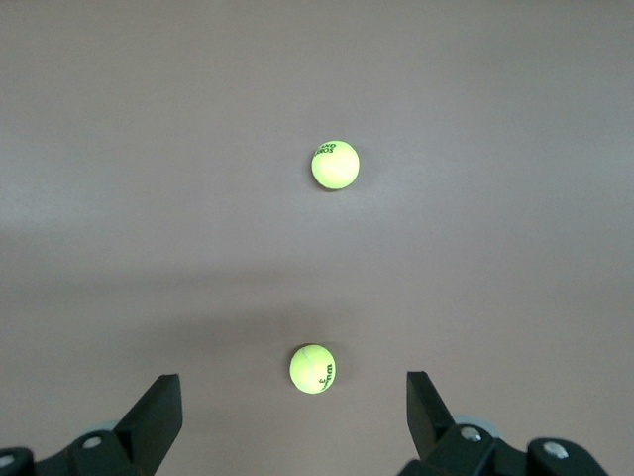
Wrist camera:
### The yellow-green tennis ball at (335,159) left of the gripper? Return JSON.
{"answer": false}

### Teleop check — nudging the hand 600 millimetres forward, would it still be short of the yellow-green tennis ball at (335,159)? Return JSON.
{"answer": false}

